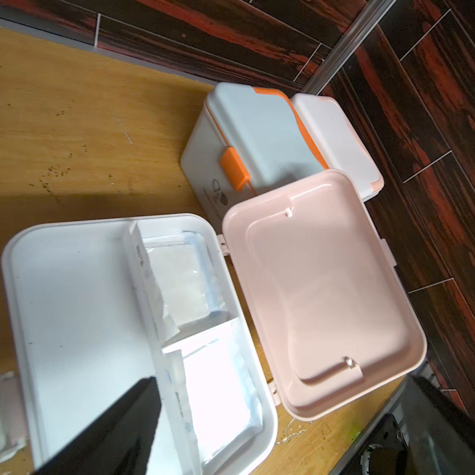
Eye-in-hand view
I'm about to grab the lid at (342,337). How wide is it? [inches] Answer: 6.4
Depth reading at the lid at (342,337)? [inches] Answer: 11.6
